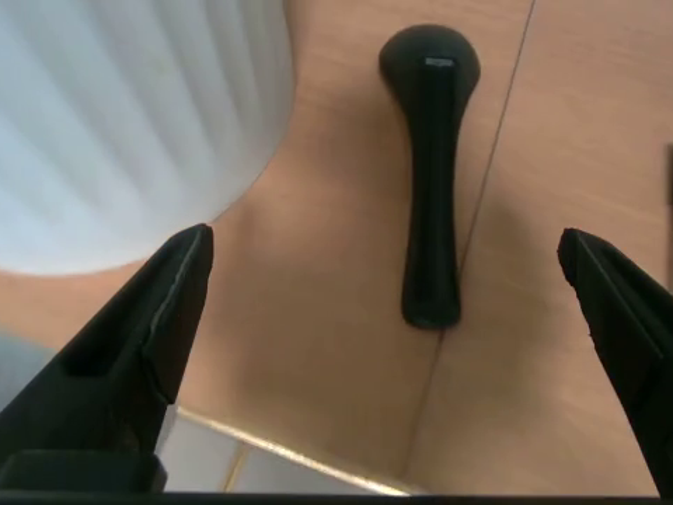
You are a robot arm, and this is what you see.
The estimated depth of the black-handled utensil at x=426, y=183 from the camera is 19.2 cm.
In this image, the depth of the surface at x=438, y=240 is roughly 18.5 cm.
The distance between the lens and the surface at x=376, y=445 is 16.7 cm.
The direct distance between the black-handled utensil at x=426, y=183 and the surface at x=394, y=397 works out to 8.8 cm.
